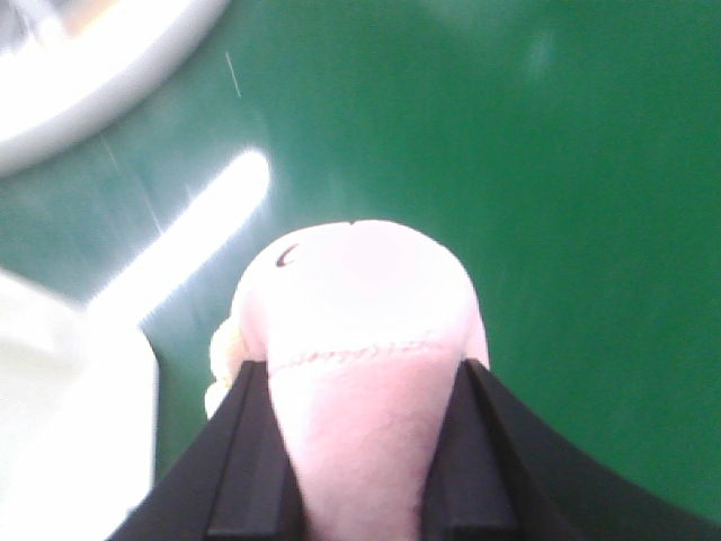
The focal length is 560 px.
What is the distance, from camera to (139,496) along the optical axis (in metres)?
0.321

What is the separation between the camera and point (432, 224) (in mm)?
373

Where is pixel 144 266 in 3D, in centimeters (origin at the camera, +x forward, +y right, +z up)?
(38.4, -14.7, -1.0)

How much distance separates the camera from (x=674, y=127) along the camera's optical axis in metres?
0.373

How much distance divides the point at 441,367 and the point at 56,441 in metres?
0.322

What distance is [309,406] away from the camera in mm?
92

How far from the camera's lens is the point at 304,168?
39.8 centimetres

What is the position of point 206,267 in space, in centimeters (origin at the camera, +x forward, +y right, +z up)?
(37.8, -10.4, -1.1)

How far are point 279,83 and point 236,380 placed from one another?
35.5 centimetres

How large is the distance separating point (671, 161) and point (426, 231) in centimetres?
16.5

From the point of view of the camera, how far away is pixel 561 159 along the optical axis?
1.233 ft

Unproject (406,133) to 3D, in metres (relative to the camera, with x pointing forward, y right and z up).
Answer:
(0.400, 0.033, 0.085)

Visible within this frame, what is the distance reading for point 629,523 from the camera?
63 mm

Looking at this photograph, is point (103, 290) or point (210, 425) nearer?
point (210, 425)

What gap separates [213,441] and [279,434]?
0.011 meters

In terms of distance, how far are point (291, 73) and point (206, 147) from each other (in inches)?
3.35

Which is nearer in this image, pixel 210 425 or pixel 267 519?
pixel 267 519

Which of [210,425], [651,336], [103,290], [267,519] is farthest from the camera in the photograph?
[103,290]

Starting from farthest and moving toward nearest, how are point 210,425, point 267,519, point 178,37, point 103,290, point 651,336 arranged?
1. point 178,37
2. point 103,290
3. point 651,336
4. point 210,425
5. point 267,519

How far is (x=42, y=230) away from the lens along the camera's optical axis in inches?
16.03

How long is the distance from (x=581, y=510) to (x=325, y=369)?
44 mm

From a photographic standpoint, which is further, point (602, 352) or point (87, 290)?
point (87, 290)

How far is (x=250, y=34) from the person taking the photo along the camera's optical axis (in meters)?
0.440
